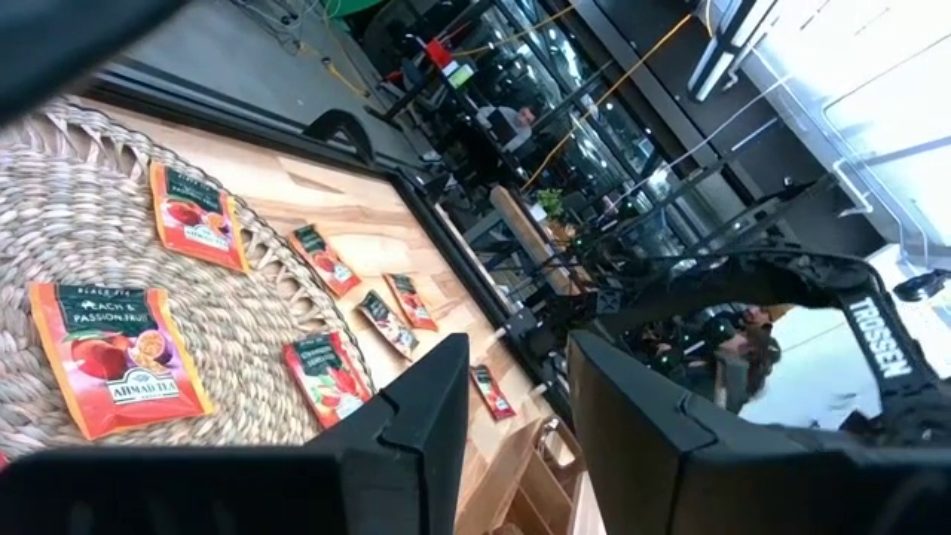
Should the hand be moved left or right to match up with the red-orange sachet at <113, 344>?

Left for the red-orange sachet at <113, 344>.

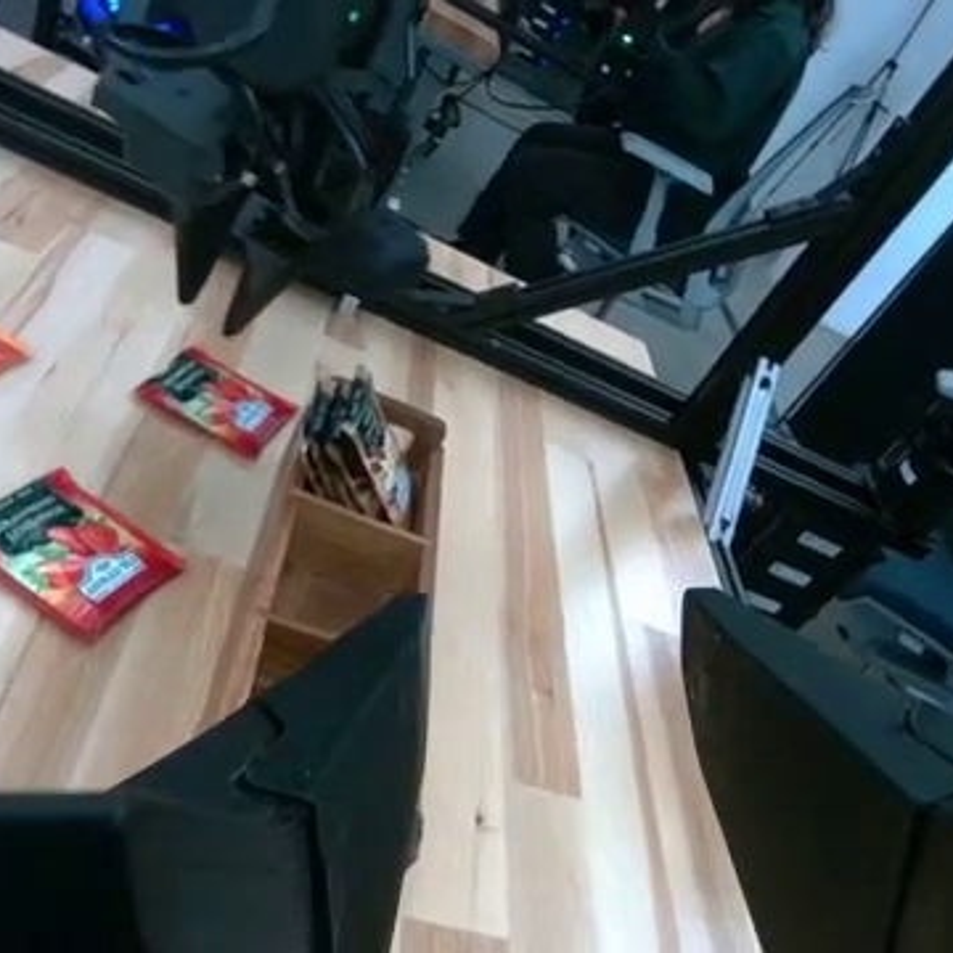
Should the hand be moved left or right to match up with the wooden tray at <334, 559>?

Left for the wooden tray at <334, 559>.

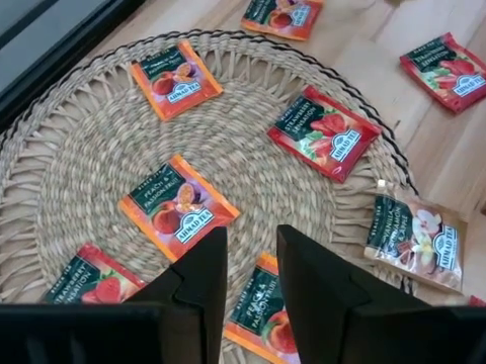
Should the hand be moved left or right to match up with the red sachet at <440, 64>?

Right for the red sachet at <440, 64>.

